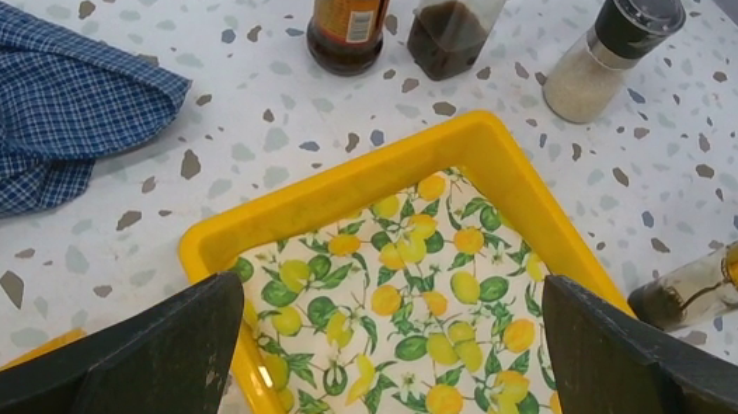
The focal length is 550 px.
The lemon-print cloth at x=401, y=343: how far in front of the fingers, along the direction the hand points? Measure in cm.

9.1 centimetres.

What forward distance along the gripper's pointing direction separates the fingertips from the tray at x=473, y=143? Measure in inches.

9.3 inches.

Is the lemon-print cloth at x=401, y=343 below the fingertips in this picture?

Yes.

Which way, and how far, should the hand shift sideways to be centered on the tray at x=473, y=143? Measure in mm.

51 millimetres to the right.

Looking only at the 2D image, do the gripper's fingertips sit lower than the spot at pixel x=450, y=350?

No.

